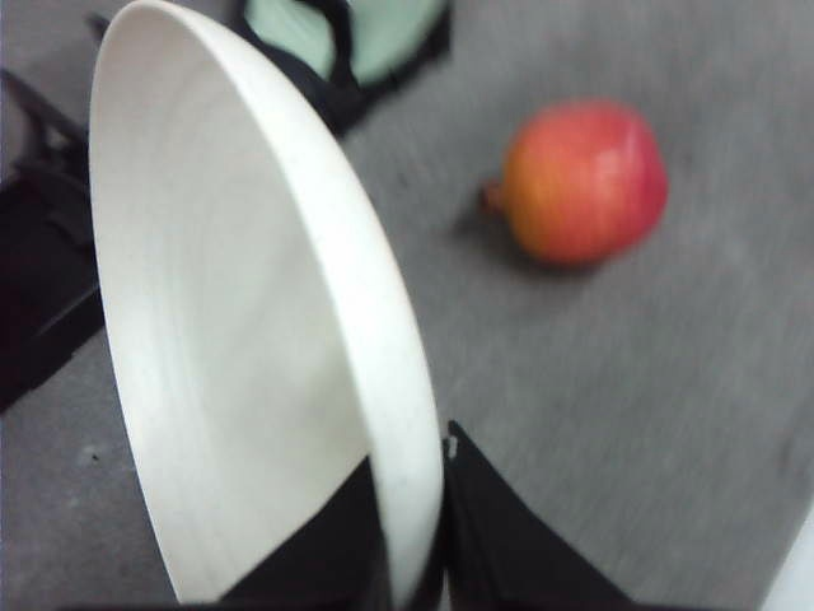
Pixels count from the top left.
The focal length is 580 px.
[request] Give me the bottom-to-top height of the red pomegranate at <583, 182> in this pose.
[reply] 2.8 inches.
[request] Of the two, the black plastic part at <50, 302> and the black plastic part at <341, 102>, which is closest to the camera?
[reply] The black plastic part at <50, 302>.
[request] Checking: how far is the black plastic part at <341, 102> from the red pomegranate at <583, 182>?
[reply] 6.6 inches.
